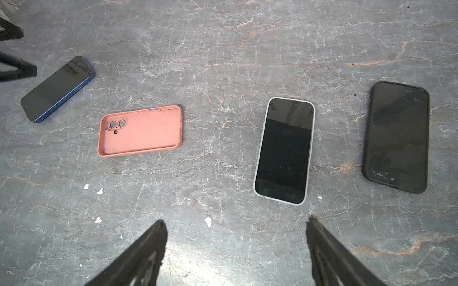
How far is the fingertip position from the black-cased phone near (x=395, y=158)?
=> Approximately 26 centimetres.
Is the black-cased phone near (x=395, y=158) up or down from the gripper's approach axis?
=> Down.
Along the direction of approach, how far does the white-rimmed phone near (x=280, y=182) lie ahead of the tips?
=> Approximately 12 centimetres.
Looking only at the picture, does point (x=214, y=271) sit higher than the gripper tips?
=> No.
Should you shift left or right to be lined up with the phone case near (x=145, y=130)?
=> Left.
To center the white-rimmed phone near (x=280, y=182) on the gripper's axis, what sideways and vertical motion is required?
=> Right by 7 centimetres, then down by 7 centimetres.
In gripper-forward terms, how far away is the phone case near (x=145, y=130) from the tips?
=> Approximately 21 centimetres.
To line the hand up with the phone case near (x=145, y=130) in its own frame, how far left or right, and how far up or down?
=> Left by 16 centimetres, then down by 3 centimetres.
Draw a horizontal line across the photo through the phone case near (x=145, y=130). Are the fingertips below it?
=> Yes.
